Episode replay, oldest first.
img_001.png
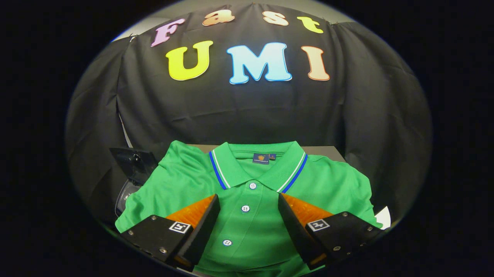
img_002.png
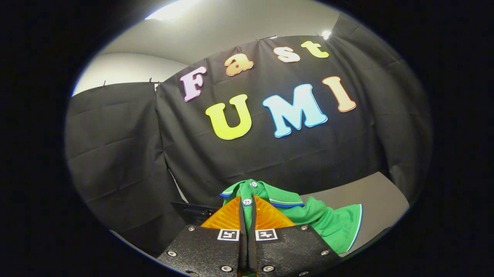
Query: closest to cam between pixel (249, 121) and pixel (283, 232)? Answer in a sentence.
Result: The nearer one is pixel (283, 232).
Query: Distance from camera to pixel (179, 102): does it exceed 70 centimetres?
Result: Yes
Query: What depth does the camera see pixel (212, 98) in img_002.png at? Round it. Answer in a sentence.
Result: It's 87 centimetres away.
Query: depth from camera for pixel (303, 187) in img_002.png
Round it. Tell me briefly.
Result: Estimated at 76 centimetres.
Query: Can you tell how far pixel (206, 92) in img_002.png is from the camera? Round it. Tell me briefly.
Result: Roughly 87 centimetres.
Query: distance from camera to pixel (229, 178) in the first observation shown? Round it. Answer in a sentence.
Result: I'd say 18 centimetres.
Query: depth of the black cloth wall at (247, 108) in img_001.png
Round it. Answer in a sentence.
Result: That's 72 centimetres.
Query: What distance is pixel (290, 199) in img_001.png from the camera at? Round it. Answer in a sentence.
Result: It's 12 centimetres away.
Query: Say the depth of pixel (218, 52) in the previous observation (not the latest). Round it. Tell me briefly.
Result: Maybe 54 centimetres.
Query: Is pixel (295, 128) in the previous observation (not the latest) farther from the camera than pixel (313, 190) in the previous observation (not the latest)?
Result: Yes
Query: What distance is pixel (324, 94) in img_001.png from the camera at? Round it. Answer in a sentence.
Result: The depth is 62 centimetres.
